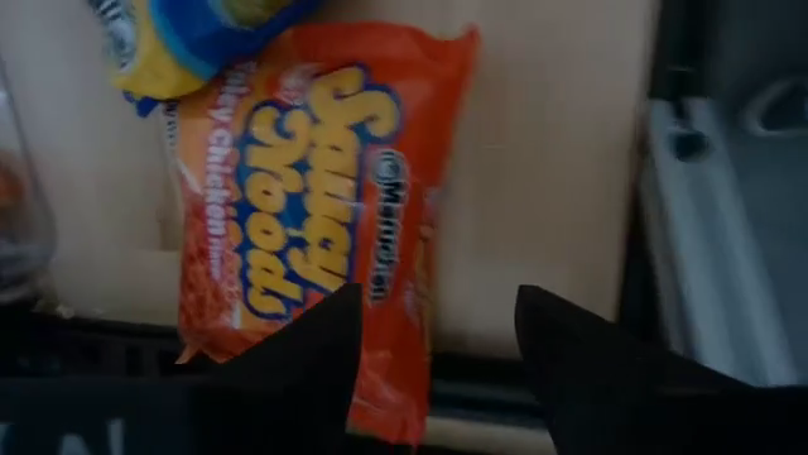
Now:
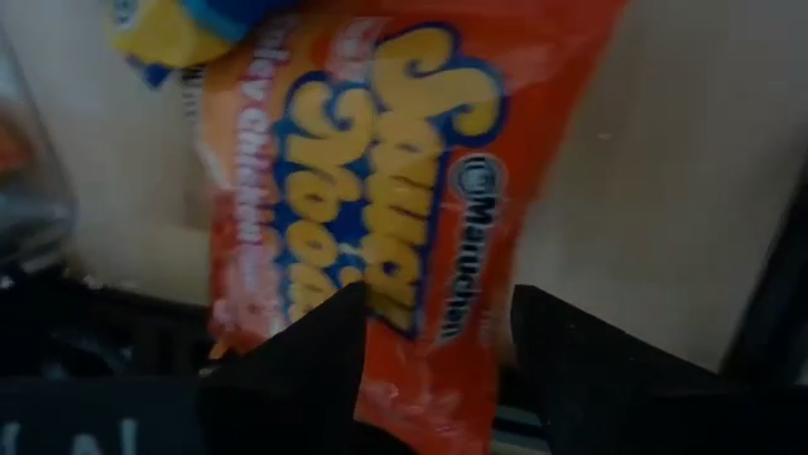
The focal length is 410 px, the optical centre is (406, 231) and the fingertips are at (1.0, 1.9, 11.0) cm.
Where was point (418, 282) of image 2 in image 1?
[348, 253]
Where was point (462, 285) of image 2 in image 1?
[383, 253]
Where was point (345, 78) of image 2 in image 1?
[289, 103]
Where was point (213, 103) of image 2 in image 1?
[189, 126]
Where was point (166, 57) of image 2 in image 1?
[154, 91]
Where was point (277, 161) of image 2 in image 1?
[238, 166]
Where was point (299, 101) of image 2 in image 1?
[256, 121]
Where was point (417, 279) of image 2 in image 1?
[347, 251]
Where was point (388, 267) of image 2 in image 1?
[324, 242]
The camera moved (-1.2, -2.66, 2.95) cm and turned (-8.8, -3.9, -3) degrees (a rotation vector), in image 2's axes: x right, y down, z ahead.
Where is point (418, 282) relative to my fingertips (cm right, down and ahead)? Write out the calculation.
In image 1: (348, 253)
Lens distortion: small
Corrected for the turn = (348, 253) rotated by (8.8, 3.9, 3) degrees = (377, 188)
Parallax in y = 188 - 282 = -94 px
Pixels from centre = 188 - 231 = -43 px
Depth = (focal length * move down - pixels from centre * move ahead) / parallax = (410 * (-2.66) - (-43) * 2.95) / (-94) = (-1090.6 - (-126.85)) / (-94) = -963.75 / (-94) = 10.3 cm
Right of the camera = (x - centre x) * depth / focal length = (418 - 406) * 10.3 / 410 = 0.3 cm
Down from the camera = (y - centre y) * depth / focal length = (282 - 231) * 10.3 / 410 = 1.3 cm
Offset = (right, down, depth) - fingertips = (0.3, 1.3, 10.3) - (1.0, 1.9, 11.0) = (-0.7, -0.6, -0.7) cm
Between the fingers? yes
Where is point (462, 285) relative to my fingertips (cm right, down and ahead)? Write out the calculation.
In image 1: (383, 253)
Lens distortion: small
Corrected for the turn = (383, 253) rotated by (8.8, 3.9, 3) degrees = (411, 189)
Parallax in y = 189 - 285 = -96 px
Pixels from centre = 189 - 231 = -42 px
Depth = (focal length * move down - pixels from centre * move ahead) / parallax = (410 * (-2.66) - (-42) * 2.95) / (-96) = (-1090.6 - (-123.9)) / (-96) = -966.7 / (-96) = 10.1 cm
Right of the camera = (x - centre x) * depth / focal length = (462 - 406) * 10.1 / 410 = 1.4 cm
Down from the camera = (y - centre y) * depth / focal length = (285 - 231) * 10.1 / 410 = 1.3 cm
Offset = (right, down, depth) - fingertips = (1.4, 1.3, 10.1) - (1.0, 1.9, 11.0) = (0.4, -0.6, -0.9) cm
Between the fingers? yes
